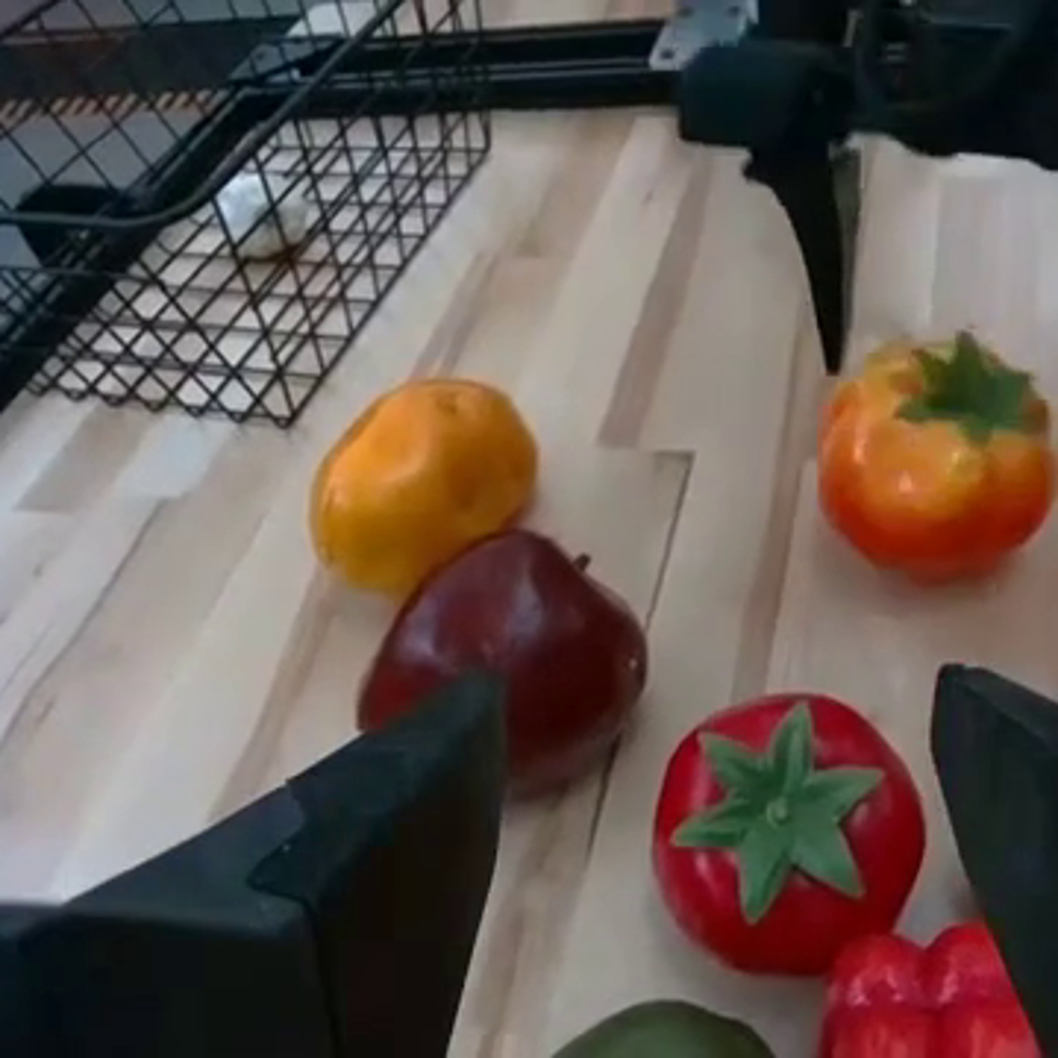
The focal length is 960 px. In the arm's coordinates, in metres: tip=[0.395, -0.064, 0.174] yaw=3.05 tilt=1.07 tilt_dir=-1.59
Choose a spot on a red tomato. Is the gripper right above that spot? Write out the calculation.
Red tomato: at (786, 836)
Going straight down, the gripper lands: below the picture
Error right in the picture: about 0.009 m
Error up in the picture: about 0.035 m
Picture right, in the arm's axes = (cos(yaw), sin(yaw)) = (cos(3.05), sin(3.05)) = (-0.996, 0.091)
Picture up, in the arm's axes = (-sin(yaw), cos(yaw)) = (-0.091, -0.996)
Move = error right * picture right + error up * picture up = 0.009 * (-0.996, 0.091) + 0.035 * (-0.091, -0.996) = (-0.012, -0.034) m
Goal = tip + move = (0.395, -0.064) + (-0.012, -0.034) = (0.383, -0.098) m
Length of the move = sqrt((-0.012)^2 + (-0.034)^2) = 0.036 m
Lined up (within 0.02 m)? 0.036 >= 0.02, so no
